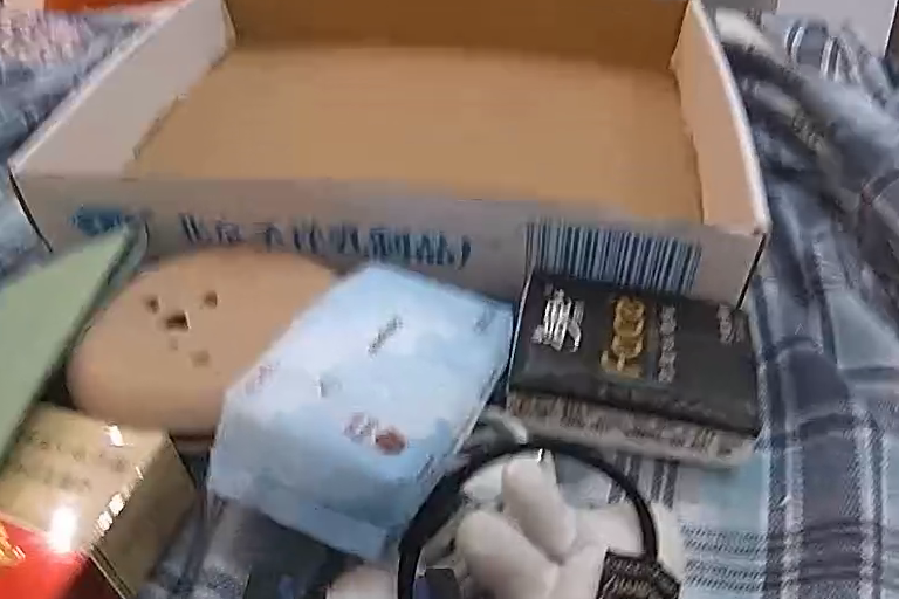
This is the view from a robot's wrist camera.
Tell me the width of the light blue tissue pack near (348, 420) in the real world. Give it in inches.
1.8
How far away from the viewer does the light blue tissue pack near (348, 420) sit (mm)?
140
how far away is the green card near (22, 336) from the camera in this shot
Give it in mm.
193
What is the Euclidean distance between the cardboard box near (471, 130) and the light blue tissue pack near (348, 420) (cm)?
18.2
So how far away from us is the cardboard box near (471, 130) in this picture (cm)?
27.3
